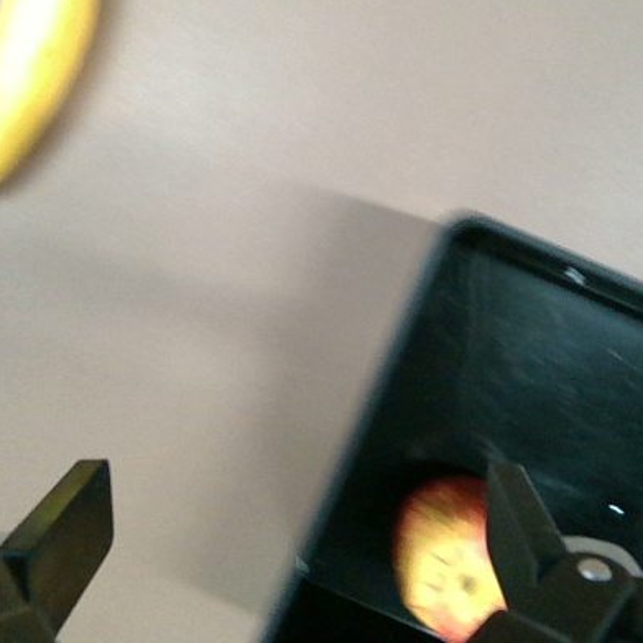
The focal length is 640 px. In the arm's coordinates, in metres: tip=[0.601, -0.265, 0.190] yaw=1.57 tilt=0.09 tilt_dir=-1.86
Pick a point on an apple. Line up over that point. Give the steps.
Apple: at (441, 561)
Spot straight below the gripper: (352, 344)
Gap right in the picture: about 0.044 m
Gap up in the picture: about -0.089 m
Picture right, in the arm's axes = (cos(yaw), sin(yaw)) = (cos(1.57), sin(1.57)) = (0.001, 1.000)
Picture up, in the arm's axes = (-sin(yaw), cos(yaw)) = (-1.000, 0.001)
Move = gap right * picture right + gap up * picture up = 0.044 * (0.001, 1.000) + (-0.089) * (-1.000, 0.001) = (0.089, 0.044) m
Goal = tip + move = (0.601, -0.265) + (0.089, 0.044) = (0.690, -0.221) m
Length of the move = sqrt(0.089^2 + 0.044^2) = 0.099 m
Already lined up (within 0.02 m)? 0.099 >= 0.02, so no
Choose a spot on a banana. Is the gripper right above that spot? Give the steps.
Banana: at (25, 66)
Spot straight below the gripper: (352, 344)
Gap right in the picture: about -0.161 m
Gap up in the picture: about 0.152 m
Picture right, in the arm's axes = (cos(yaw), sin(yaw)) = (cos(1.57), sin(1.57)) = (0.001, 1.000)
Picture up, in the arm's axes = (-sin(yaw), cos(yaw)) = (-1.000, 0.001)
Move = gap right * picture right + gap up * picture up = -0.161 * (0.001, 1.000) + 0.152 * (-1.000, 0.001) = (-0.152, -0.161) m
Goal = tip + move = (0.601, -0.265) + (-0.152, -0.161) = (0.449, -0.426) m
Length of the move = sqrt((-0.152)^2 + (-0.161)^2) = 0.221 m
Lined up (within 0.02 m)? 0.221 >= 0.02, so no
